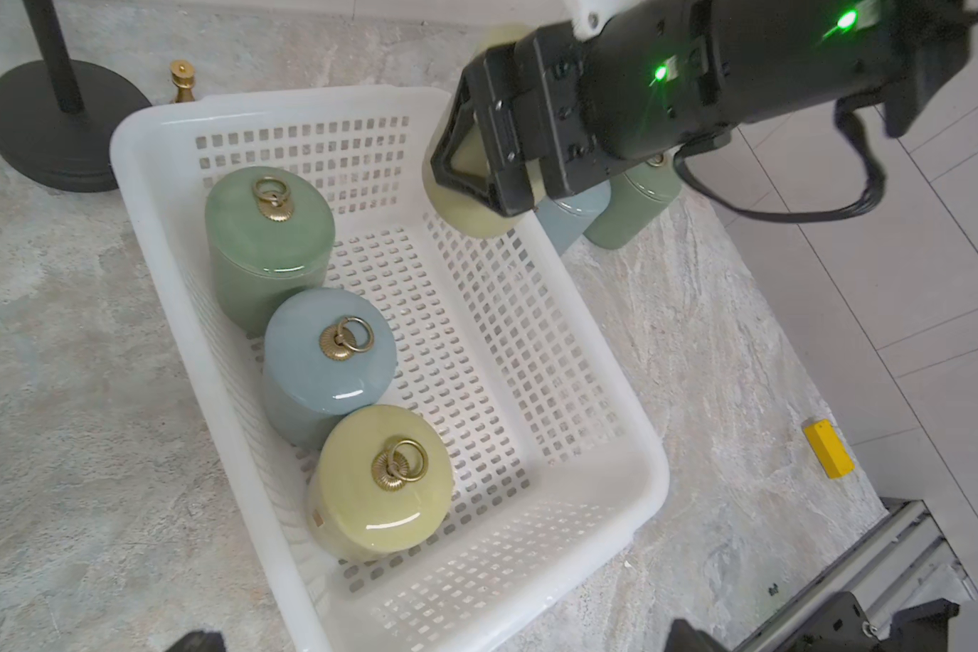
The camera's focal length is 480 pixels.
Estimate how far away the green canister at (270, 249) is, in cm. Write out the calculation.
Real size ≈ 7.6 cm
Edge pixels: (210, 257), (334, 241)
Size in pixels = √((334 - 210)² + (257 - 241)²) = 125 px
Distance from the camera = focal length × real size / size in pixels = 480 × 7.6 / 125 = 29.2 cm
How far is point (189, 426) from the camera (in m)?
0.33
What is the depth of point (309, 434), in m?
0.32
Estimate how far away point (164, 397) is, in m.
0.33
